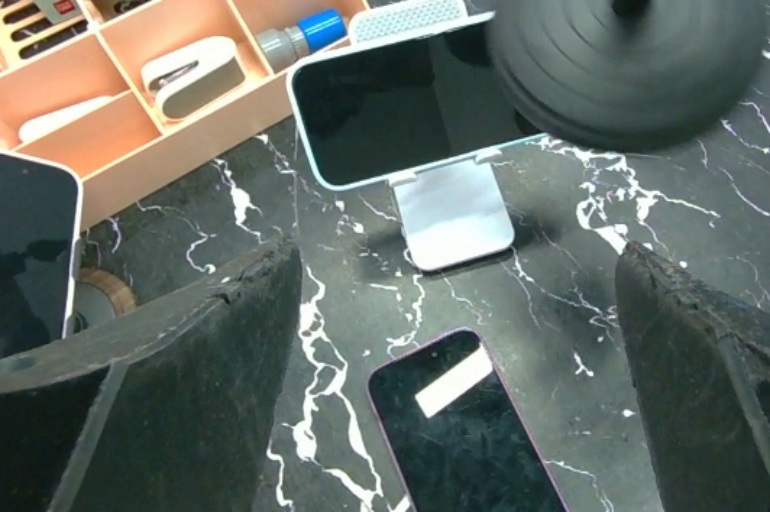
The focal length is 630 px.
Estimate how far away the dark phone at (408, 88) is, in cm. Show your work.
Physical size ≈ 6.8 cm
Edges: (397, 43), (427, 163)
Apparent size = √((427 - 397)² + (163 - 43)²) = 124 px
Distance from the camera = focal length · physical size / apparent size = 630 · 6.8 / 124 = 34.5 cm
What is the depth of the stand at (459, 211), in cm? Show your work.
Physical size ≈ 6.7 cm
Edges: (402, 227), (503, 199)
Apparent size = √((503 - 402)² + (227 - 199)²) = 105 px
Distance from the camera = focal length · physical size / apparent size = 630 · 6.7 / 105 = 40.2 cm
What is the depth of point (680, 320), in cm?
10.4
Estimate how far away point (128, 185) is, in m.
0.41
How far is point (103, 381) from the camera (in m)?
0.07
